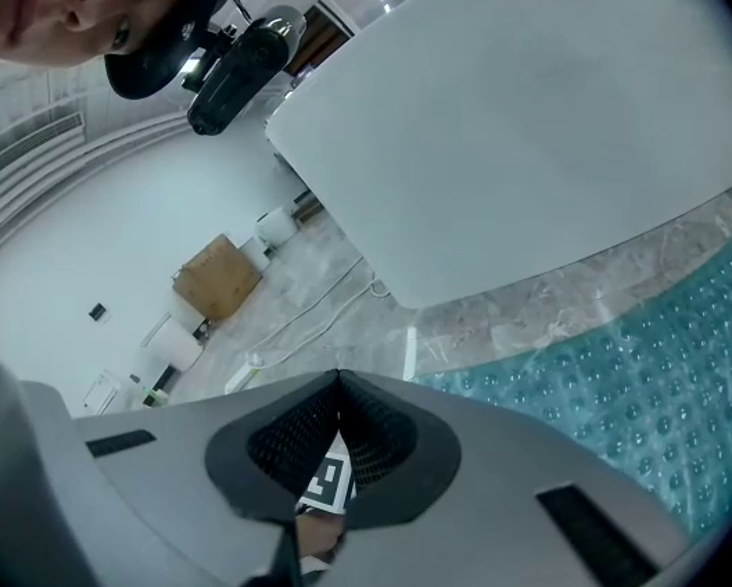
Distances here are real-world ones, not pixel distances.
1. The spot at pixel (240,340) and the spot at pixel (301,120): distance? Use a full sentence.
Going straight from the spot at pixel (240,340) to the spot at pixel (301,120) covers 130.1 cm.
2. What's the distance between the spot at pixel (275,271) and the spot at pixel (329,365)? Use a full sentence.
A string stretched from the spot at pixel (275,271) to the spot at pixel (329,365) would measure 166.7 cm.
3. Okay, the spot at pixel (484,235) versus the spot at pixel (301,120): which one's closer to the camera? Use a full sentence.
Measured from the camera, the closer of the spot at pixel (484,235) and the spot at pixel (301,120) is the spot at pixel (301,120).
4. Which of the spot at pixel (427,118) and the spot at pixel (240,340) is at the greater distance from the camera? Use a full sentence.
When the spot at pixel (427,118) and the spot at pixel (240,340) are compared by camera distance, the farther is the spot at pixel (240,340).
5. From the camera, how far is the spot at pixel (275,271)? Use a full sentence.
The distance from the camera to the spot at pixel (275,271) is 201.0 cm.
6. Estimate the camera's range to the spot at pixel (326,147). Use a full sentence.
Relative to the camera, the spot at pixel (326,147) sits at a depth of 32.7 cm.
